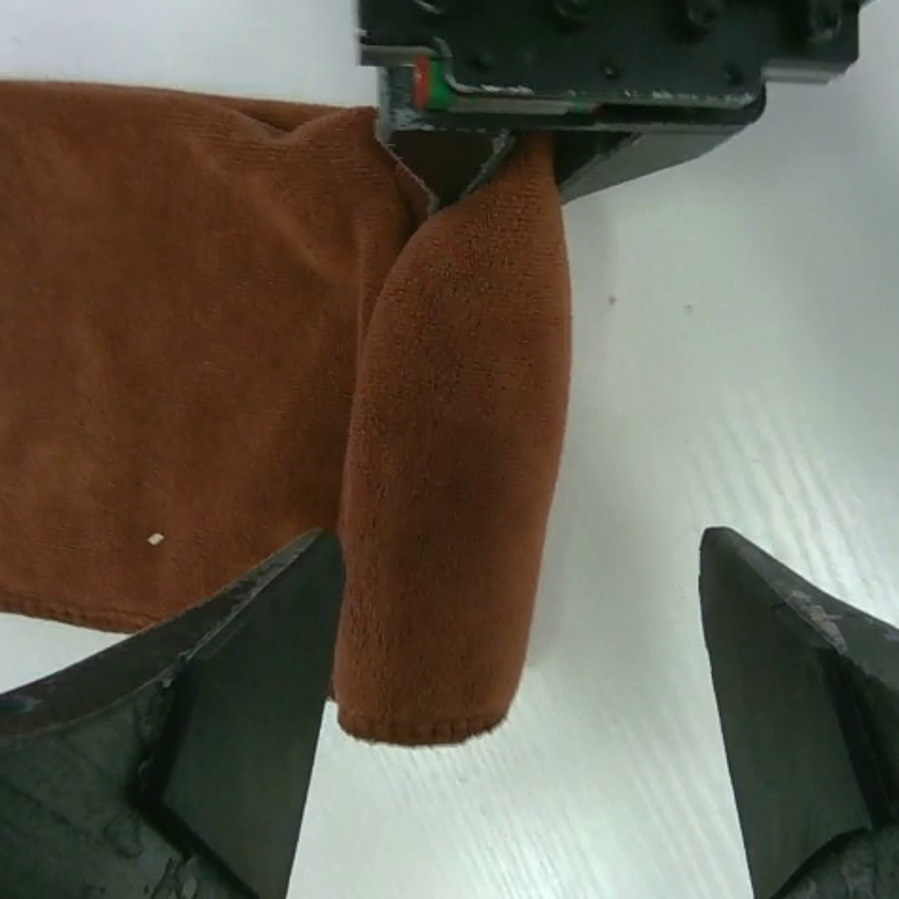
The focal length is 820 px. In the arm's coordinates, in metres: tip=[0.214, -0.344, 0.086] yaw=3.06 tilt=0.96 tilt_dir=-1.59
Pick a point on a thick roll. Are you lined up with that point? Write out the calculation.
Thick roll: pixel (453, 464)
Going straight down, the gripper lands at: (536, 541)
Gap right in the image ~ -0.016 m
Gap up in the image ~ 0.017 m
Image right, in the arm's axes = (cos(yaw), sin(yaw)) = (cos(3.06), sin(3.06)) = (-0.997, 0.082)
Image up, in the arm's axes = (-sin(yaw), cos(yaw)) = (-0.082, -0.997)
Move = gap right * image right + gap up * image up = -0.016 * (-0.997, 0.082) + 0.017 * (-0.082, -0.997) = (0.015, -0.018) m
Goal = tip + move = (0.214, -0.344) + (0.015, -0.018) = (0.229, -0.362) m
Length of the move = sqrt(0.015**2 + (-0.018)**2) = 0.023 m
Lined up (within 0.02 m)? 0.023 >= 0.02, so no
